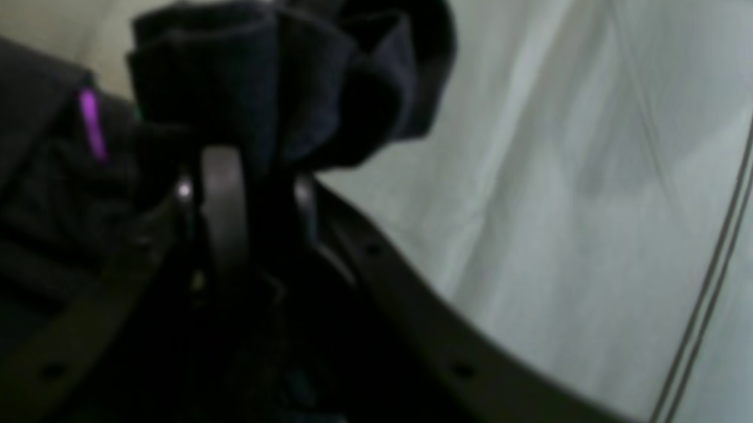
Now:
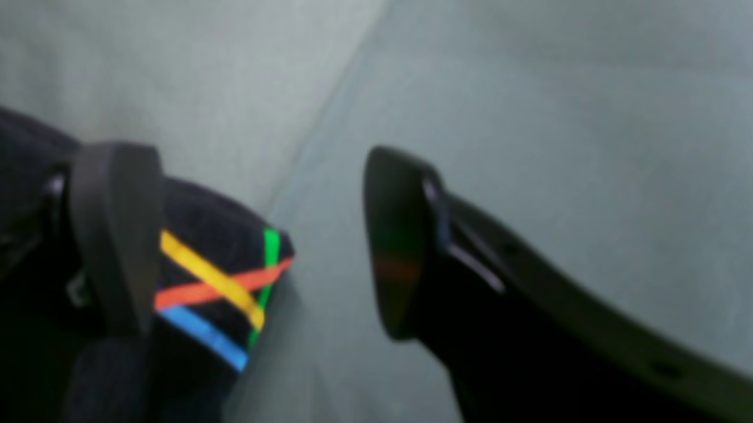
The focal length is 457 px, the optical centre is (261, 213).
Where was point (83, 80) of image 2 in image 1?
out of view
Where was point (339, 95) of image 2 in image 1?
out of view
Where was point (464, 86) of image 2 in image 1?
out of view
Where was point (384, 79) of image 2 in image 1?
out of view
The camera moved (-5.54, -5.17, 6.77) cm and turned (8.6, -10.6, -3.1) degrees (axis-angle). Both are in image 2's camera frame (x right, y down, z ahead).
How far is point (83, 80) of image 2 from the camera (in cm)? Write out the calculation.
Match in image 1: out of view, so can't triangulate
Depth by eye ~ 22.3 cm
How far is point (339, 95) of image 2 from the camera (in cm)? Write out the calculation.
Match in image 1: out of view, so can't triangulate
Depth by eye ~ 21.2 cm
